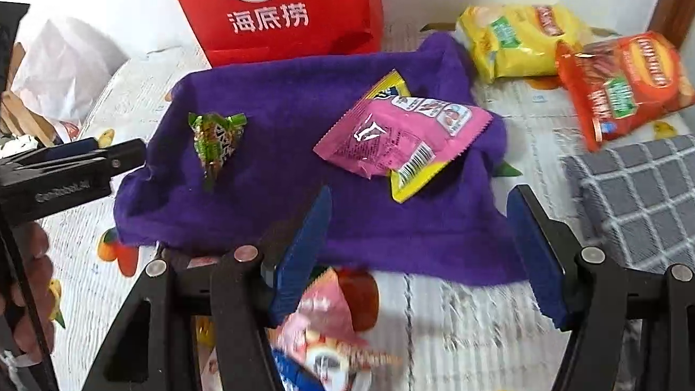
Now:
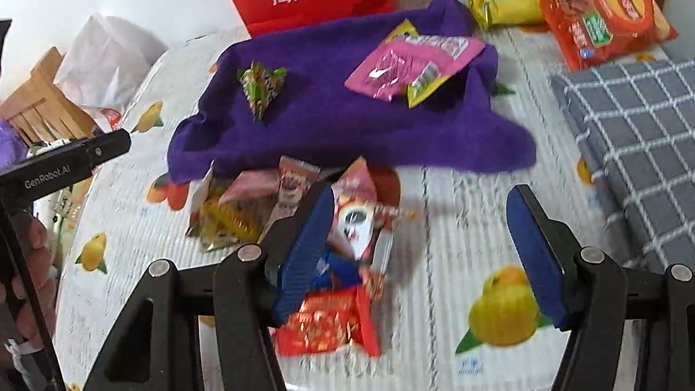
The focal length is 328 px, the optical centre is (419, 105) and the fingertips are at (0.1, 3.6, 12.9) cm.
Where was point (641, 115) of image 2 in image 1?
[661, 213]
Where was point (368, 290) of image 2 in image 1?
out of view
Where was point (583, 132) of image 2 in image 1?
[598, 237]
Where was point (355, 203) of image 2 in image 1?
[326, 345]
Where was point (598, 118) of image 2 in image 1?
[618, 224]
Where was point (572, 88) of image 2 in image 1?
[592, 181]
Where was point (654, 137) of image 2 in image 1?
[673, 242]
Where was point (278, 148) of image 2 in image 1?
[235, 226]
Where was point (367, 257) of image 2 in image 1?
out of view
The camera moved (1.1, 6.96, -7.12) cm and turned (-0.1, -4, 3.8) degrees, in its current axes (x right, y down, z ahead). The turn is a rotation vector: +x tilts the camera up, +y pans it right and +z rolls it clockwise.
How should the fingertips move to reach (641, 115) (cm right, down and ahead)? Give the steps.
Same point in image 1: (661, 213)
Lens distortion: too large to triangulate
Estimated depth ≈ 27.0 cm
Right of the camera ≈ 21.9 cm
Down from the camera ≈ 1.0 cm
From the fingertips = (right, down, depth) - fingertips = (21.9, 1.0, 27.0) - (0.1, 3.6, 12.9) = (21.8, -2.6, 14.1) cm
Between the fingers? no
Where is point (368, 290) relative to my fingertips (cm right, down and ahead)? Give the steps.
Same point in image 1: out of view, so can't triangulate
Estimated depth ≈ 20.1 cm
Right of the camera ≈ -3.5 cm
Down from the camera ≈ 12.9 cm
From the fingertips = (right, down, depth) - fingertips = (-3.5, 12.9, 20.1) - (0.1, 3.6, 12.9) = (-3.6, 9.3, 7.2) cm
Between the fingers? no
